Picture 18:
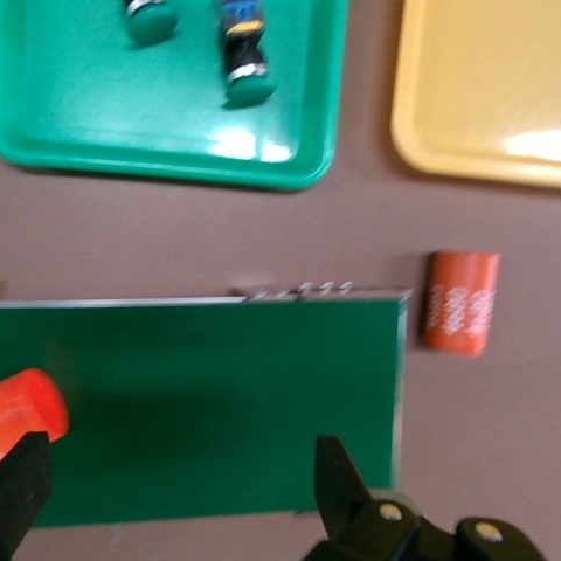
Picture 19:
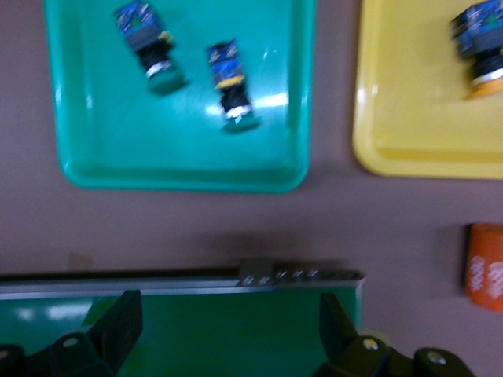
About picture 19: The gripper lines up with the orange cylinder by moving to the right.
